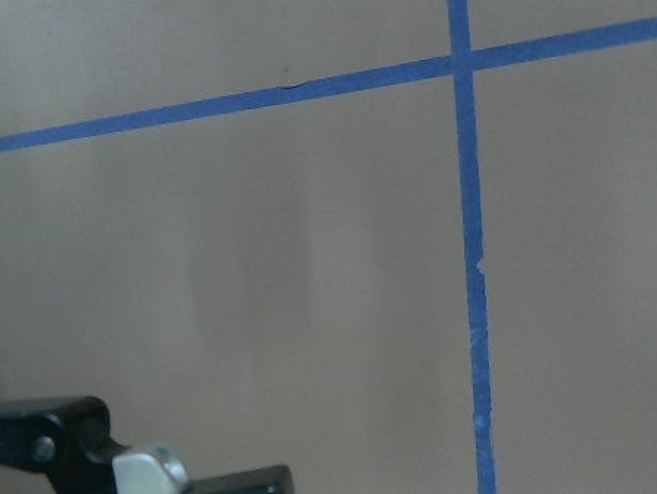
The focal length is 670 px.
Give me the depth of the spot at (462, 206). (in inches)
Along the camera's viewing axis, the spot at (462, 206) is 13.8 in out.
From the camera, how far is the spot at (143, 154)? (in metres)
The z-distance from the camera to the spot at (143, 154) is 0.422 m.
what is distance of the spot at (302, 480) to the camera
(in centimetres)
The spot at (302, 480) has a depth from the camera of 38.8 cm.
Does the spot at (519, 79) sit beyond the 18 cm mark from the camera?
yes
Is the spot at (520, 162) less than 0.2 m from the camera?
no
